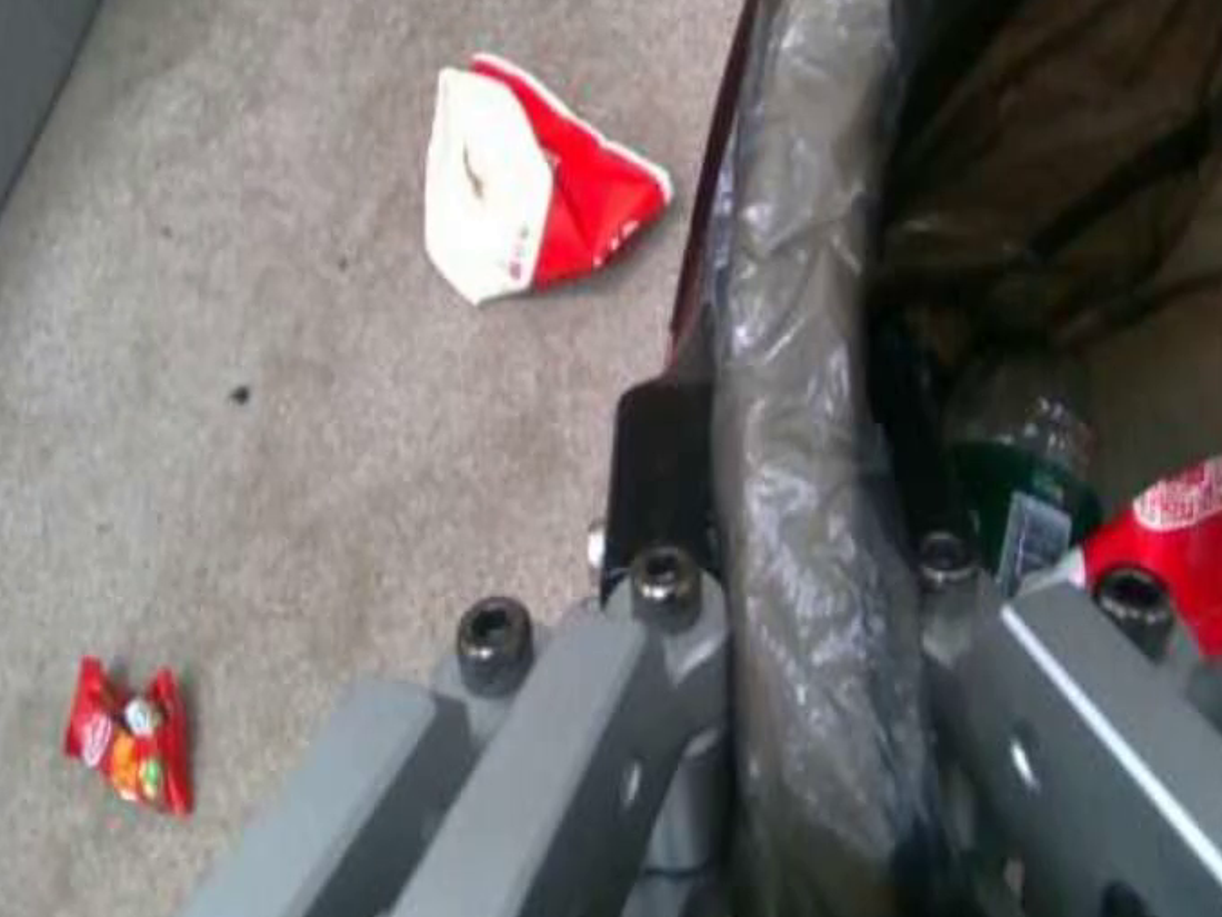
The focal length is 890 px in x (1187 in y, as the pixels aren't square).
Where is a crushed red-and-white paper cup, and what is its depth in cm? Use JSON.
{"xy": [535, 198], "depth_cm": 51.4}
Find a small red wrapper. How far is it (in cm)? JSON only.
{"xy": [127, 740], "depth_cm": 45.2}
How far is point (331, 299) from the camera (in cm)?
56.0
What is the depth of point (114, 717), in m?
0.459
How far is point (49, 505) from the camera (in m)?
0.519
